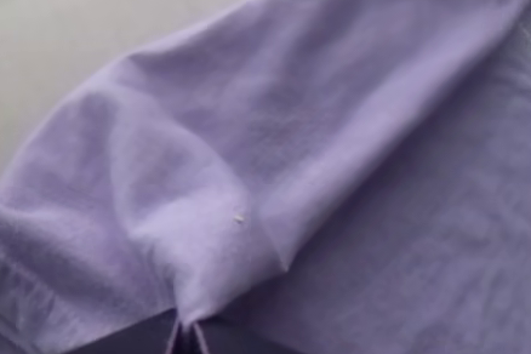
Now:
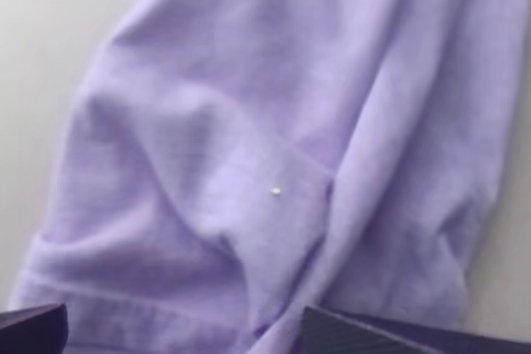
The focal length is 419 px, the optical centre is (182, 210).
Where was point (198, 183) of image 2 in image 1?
moved
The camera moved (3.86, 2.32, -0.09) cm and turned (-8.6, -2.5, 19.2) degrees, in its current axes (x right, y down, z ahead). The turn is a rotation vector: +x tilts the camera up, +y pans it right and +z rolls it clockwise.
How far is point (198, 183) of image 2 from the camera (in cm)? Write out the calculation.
Same point in image 1: it moved, so can't triangulate
Depth ≈ 14.1 cm
